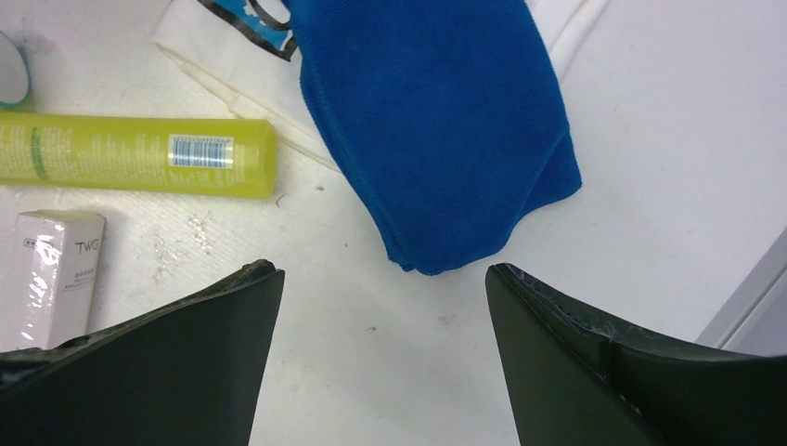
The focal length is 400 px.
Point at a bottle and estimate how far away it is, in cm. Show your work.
Position in the image: (206, 157)
Edge pixels: (135, 190), (138, 118)
Size in the image = sqrt((138 - 135)^2 + (190 - 118)^2) = 72 px
Physical size ≈ 4.1 cm
Depth = focal length * physical size / size in the image = 400 * 4.1 / 72 = 22.8 cm
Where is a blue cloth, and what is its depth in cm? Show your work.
Position in the image: (430, 81)
Edge pixels: (328, 146), (556, 81)
Size in the image = sqrt((556 - 328)^2 + (146 - 81)^2) = 237 px
Physical size ≈ 15.1 cm
Depth = focal length * physical size / size in the image = 400 * 15.1 / 237 = 25.5 cm
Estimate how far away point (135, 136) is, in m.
0.224
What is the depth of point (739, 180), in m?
0.313
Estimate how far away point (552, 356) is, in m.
0.094
